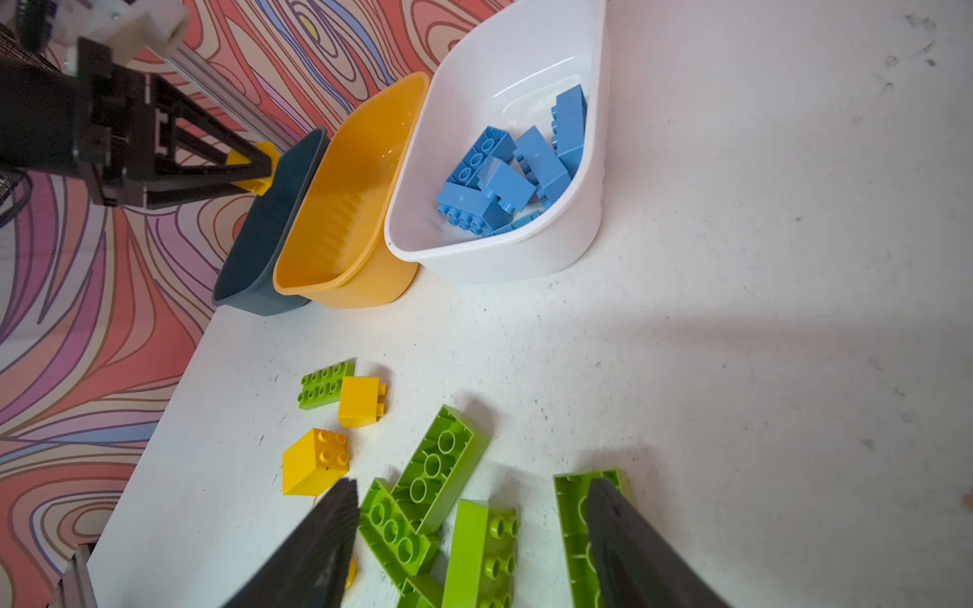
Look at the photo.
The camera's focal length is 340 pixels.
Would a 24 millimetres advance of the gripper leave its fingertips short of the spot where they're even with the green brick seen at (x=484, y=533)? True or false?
true
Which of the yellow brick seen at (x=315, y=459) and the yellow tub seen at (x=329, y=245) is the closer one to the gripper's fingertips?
yellow brick
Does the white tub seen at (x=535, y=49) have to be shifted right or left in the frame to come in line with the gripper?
left
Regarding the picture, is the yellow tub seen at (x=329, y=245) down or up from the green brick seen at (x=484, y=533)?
up
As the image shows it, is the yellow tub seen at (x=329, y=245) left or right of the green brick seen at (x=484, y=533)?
left
